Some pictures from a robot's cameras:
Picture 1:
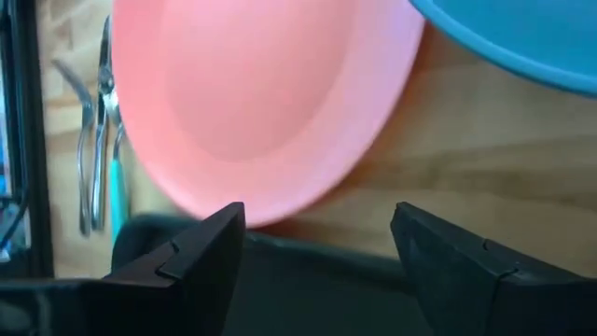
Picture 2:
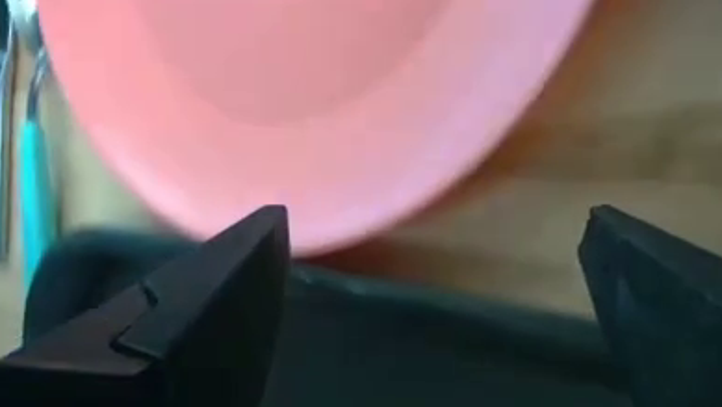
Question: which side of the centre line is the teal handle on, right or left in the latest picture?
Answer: left

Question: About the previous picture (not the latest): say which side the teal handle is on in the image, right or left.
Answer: left

